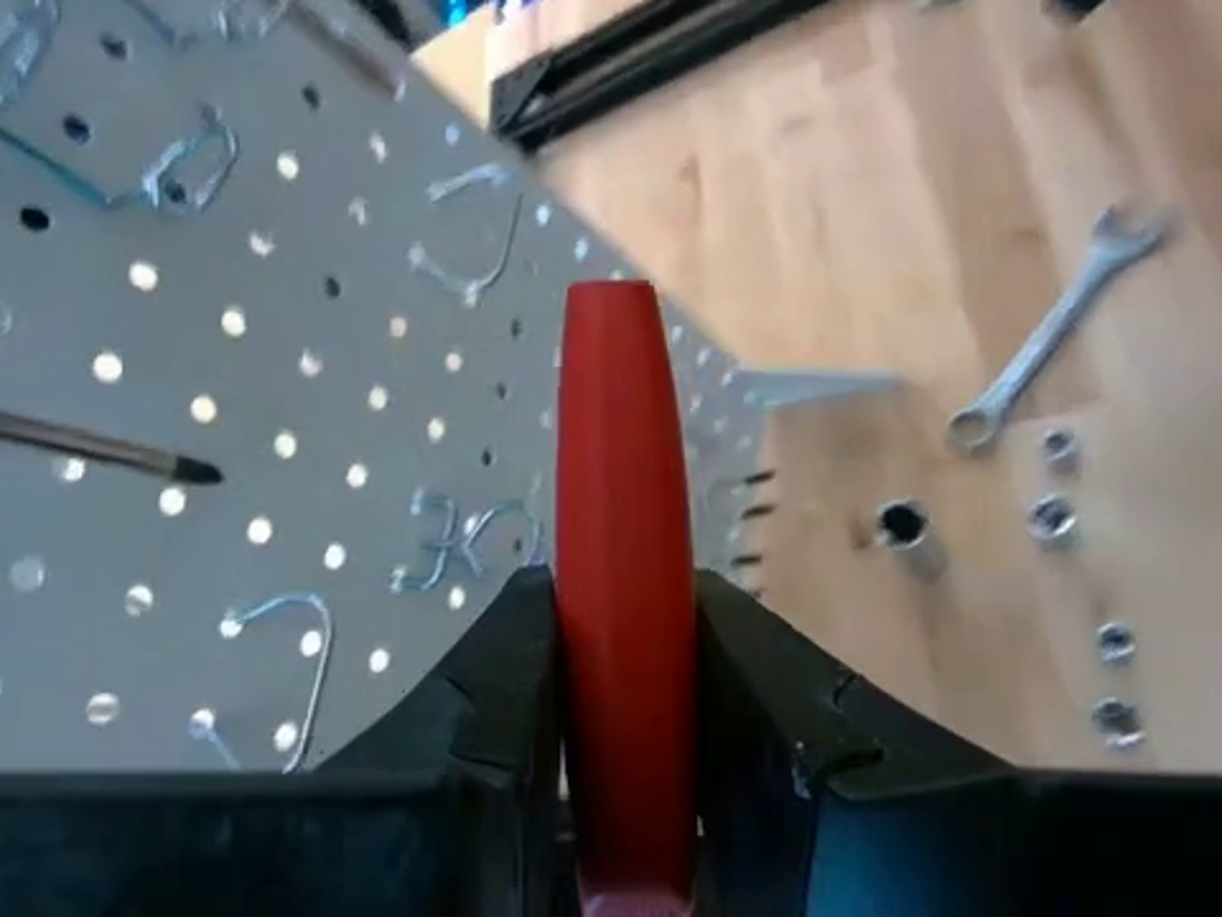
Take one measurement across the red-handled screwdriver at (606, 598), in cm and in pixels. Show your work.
True span: about 1.4 cm
Endpoints: (556, 599), (693, 598)
Span in the image = sqrt((693 - 556)^2 + (599 - 598)^2) = 137 px
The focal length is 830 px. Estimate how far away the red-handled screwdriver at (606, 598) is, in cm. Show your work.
Depth = focal length * true span / span in the image = 830 * 1.4 / 137 = 8.5 cm
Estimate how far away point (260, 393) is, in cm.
22.8
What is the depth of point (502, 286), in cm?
29.8
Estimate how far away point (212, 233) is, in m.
0.220
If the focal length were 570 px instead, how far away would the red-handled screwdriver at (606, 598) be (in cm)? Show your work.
Depth = focal length * true span / span in the image = 570 * 1.4 / 137 = 5.8 cm
